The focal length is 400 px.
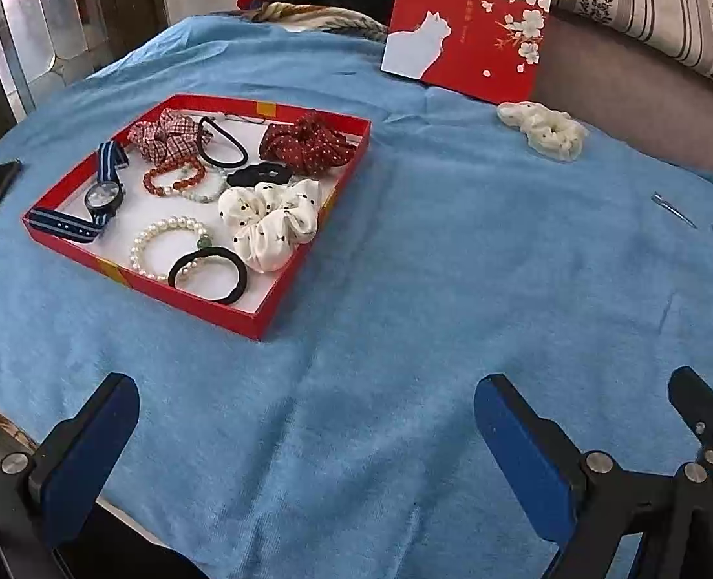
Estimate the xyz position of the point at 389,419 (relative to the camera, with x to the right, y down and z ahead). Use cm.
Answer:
(2.1, 7.8, 23.2)

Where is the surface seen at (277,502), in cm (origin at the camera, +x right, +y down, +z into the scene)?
(-4.1, 12.0, 19.8)

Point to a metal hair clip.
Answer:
(673,210)

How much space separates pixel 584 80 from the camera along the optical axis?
529 millimetres

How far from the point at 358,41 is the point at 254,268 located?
52.5cm

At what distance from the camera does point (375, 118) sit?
0.453 metres

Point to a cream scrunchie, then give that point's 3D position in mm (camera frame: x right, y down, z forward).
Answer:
[544, 130], at (249, -198, 443)

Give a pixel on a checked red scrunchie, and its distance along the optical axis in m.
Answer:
[159, 134], 0.355 m

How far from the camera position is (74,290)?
0.263m

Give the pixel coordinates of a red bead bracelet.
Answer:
[176, 176]

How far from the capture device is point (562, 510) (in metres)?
0.064

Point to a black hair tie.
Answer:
(208, 275)

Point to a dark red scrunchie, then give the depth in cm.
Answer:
(308, 146), 34.1 cm

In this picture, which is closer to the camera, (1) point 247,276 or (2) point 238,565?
(2) point 238,565

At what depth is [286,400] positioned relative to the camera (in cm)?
23.2

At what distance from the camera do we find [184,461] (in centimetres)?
20.4

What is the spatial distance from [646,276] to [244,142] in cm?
45.4

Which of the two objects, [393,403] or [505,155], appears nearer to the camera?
[393,403]

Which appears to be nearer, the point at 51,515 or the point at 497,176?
the point at 51,515

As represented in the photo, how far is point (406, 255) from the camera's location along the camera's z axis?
1.056 ft

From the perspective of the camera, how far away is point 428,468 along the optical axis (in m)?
0.214

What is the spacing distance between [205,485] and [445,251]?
0.823ft

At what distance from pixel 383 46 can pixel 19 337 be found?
2.189ft
